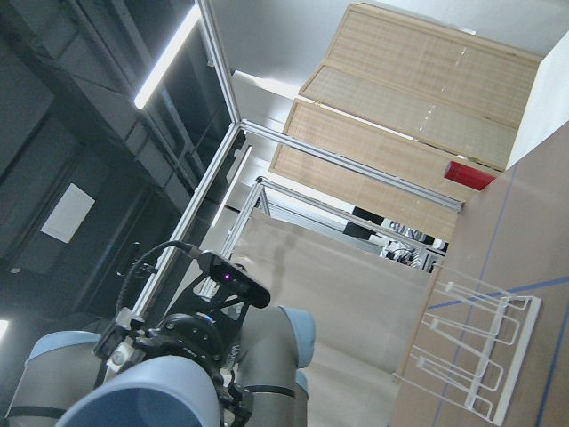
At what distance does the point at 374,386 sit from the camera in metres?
1.821

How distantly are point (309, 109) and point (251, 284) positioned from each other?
173.0cm

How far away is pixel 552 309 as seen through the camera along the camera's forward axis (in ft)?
2.235

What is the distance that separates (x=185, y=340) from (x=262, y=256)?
168.1cm

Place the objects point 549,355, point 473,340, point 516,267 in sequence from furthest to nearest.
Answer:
point 473,340
point 516,267
point 549,355

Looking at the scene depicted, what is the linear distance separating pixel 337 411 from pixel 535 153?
4.388 ft

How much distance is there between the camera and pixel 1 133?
290.6 centimetres

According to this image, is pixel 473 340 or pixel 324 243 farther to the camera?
pixel 324 243

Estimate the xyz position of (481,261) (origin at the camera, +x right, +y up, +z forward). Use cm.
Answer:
(52.3, -13.0, 108.9)

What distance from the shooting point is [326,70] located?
224.2cm

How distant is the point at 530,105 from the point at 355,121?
2.434 ft

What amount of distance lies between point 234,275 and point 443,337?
3.022ft

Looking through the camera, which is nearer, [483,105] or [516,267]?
[516,267]

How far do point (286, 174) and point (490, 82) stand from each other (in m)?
1.206

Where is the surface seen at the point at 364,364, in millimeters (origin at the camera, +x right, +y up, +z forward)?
(359, -688, 1855)

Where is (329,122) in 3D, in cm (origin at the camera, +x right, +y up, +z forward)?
(22.1, 44.5, 203.3)

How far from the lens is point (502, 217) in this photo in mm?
1066

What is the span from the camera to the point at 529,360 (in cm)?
68.4

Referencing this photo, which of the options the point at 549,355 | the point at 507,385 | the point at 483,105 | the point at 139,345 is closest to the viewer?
the point at 139,345

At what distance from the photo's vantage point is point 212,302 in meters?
0.448

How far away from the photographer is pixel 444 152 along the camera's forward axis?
1.956 m

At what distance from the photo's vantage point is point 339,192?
2048 mm
